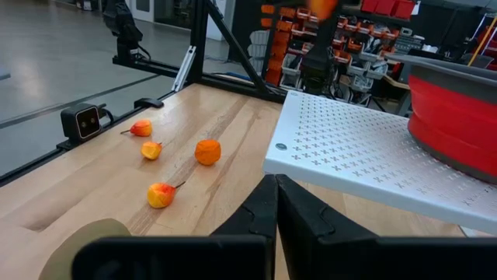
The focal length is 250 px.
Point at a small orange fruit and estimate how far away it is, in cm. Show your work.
Position in the image: (207, 151)
Edge pixels: (208, 139), (208, 165)
Size in pixels = 165 - 139 = 26 px
True size ≈ 4.1 cm
Depth = focal length × true size / size in pixels = 250 × 4.1 / 26 = 39.4 cm
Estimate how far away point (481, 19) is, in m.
4.522
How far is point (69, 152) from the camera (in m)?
0.370
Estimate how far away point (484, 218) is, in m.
0.166
